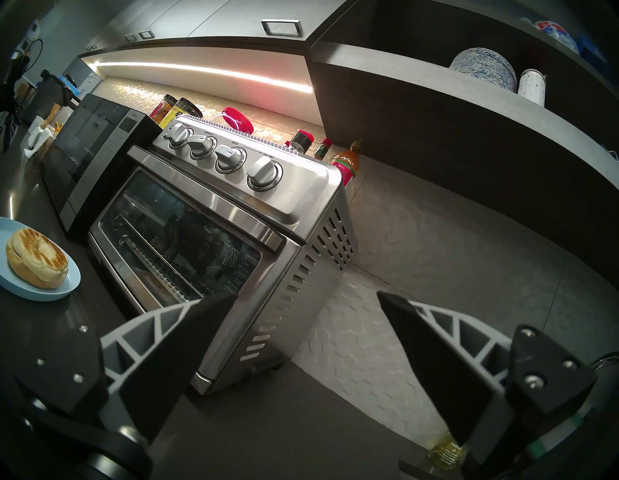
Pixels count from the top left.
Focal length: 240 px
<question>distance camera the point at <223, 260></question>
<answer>291mm.</answer>
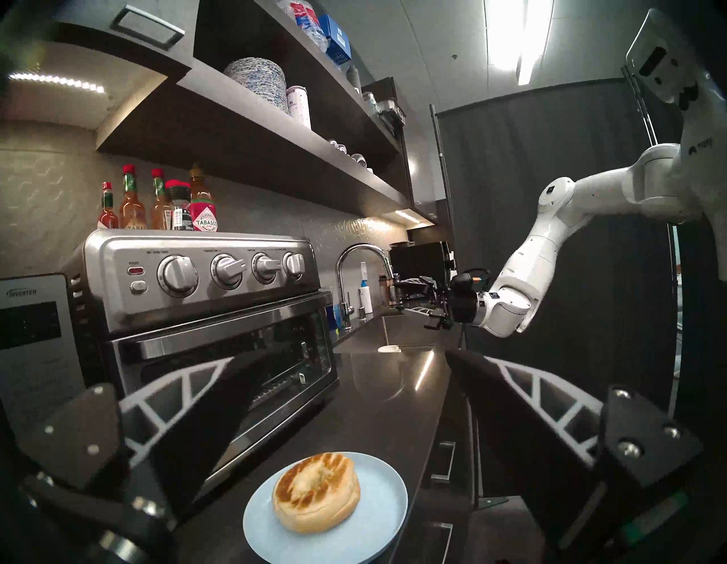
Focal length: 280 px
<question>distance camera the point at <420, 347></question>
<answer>906mm.</answer>
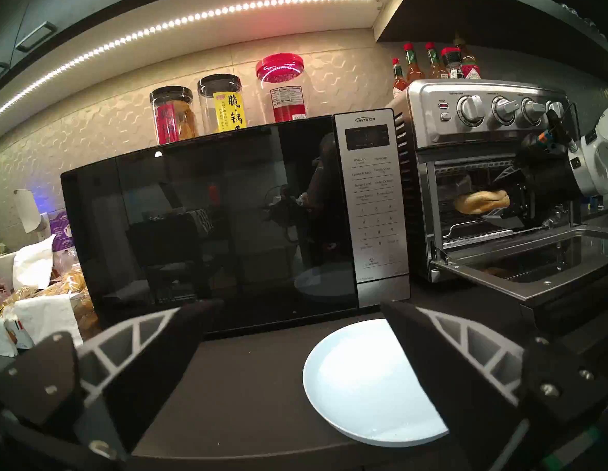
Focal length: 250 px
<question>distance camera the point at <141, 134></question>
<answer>686mm.</answer>
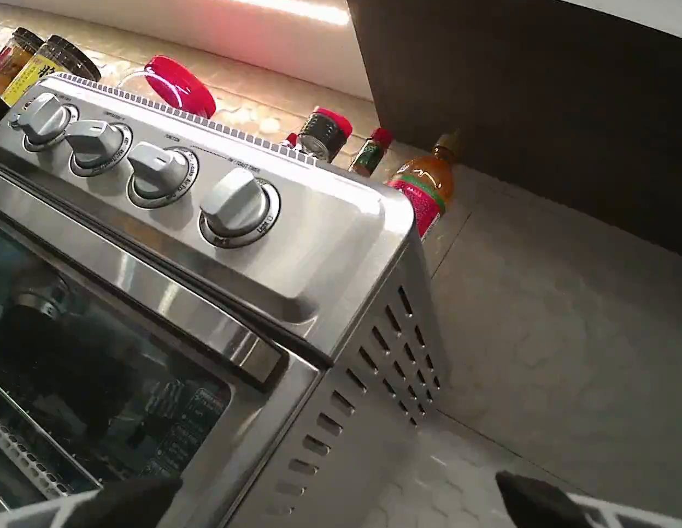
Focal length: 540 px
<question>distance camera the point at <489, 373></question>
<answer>620mm.</answer>
